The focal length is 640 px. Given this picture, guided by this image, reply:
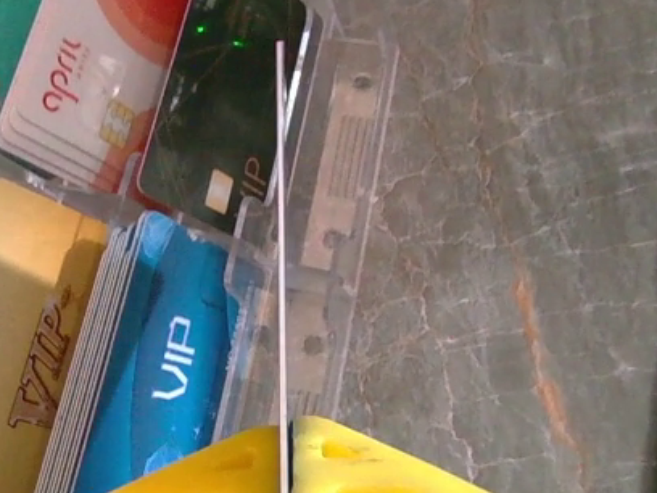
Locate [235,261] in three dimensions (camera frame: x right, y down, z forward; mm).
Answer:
(-26, 4, 174)

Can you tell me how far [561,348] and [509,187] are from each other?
5.6cm

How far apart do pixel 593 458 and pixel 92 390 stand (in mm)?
148

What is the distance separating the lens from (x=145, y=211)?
151mm

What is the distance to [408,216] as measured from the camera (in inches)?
8.73

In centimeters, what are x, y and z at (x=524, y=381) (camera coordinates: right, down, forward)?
(6.1, 4.2, 20.5)

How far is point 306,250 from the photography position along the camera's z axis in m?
0.220

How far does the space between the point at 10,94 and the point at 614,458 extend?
19.4 centimetres

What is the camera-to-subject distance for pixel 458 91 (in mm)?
233

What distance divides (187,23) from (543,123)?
0.131 metres

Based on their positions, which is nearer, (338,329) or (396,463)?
(396,463)

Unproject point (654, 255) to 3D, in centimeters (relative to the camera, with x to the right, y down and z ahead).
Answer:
(10.6, 0.3, 21.3)

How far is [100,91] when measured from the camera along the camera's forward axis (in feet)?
0.506

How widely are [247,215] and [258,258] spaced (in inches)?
0.69

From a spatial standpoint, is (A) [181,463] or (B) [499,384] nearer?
(A) [181,463]

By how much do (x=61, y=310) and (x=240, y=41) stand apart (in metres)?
0.091

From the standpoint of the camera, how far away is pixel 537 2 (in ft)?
0.792

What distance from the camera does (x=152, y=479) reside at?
74mm

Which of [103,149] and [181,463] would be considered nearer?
[181,463]

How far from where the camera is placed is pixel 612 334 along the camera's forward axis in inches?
8.14

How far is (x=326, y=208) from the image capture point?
223 mm

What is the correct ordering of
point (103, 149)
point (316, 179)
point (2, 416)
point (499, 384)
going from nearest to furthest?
point (2, 416) → point (103, 149) → point (499, 384) → point (316, 179)

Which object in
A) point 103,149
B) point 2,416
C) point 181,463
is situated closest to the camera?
point 181,463
